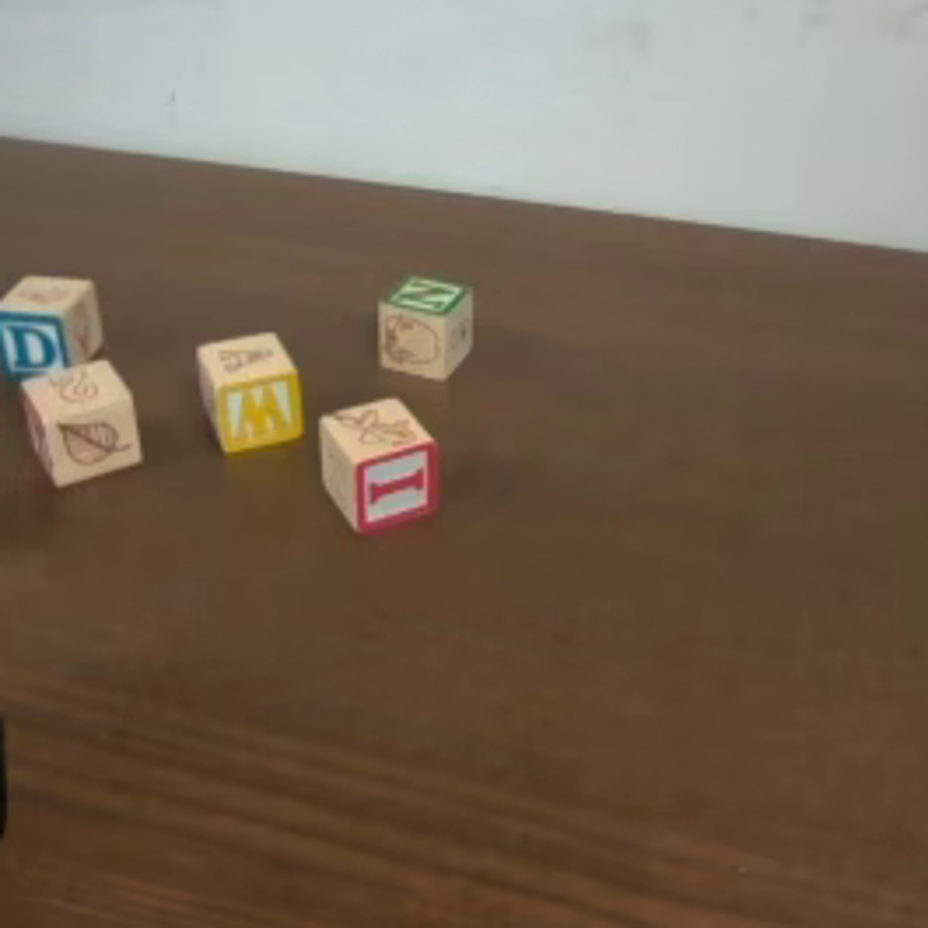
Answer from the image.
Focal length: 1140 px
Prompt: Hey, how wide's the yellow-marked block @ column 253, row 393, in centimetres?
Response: Close to 3.3 centimetres.

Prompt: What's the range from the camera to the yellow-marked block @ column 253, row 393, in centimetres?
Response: Close to 41.0 centimetres.

